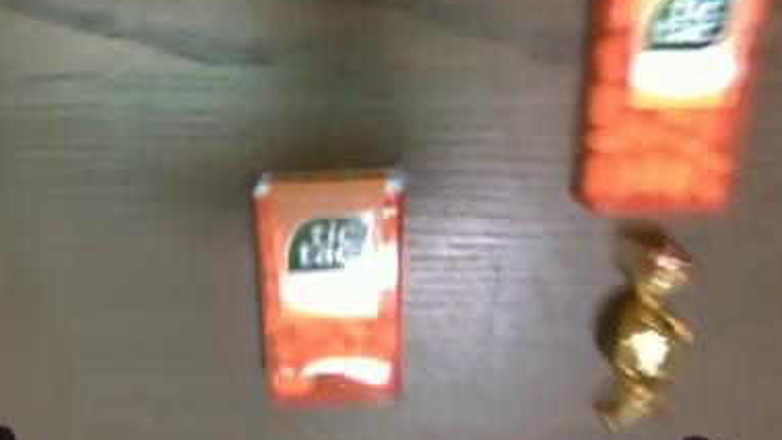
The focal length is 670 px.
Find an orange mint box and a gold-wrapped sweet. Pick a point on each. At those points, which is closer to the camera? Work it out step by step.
Orange mint box: pixel (677, 1), depth: about 16.3 cm
Gold-wrapped sweet: pixel (648, 339), depth: about 19.6 cm
Depths: 16.3 < 19.6
Answer: orange mint box
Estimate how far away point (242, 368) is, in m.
0.198
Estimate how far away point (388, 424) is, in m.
0.206
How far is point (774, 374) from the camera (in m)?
0.206
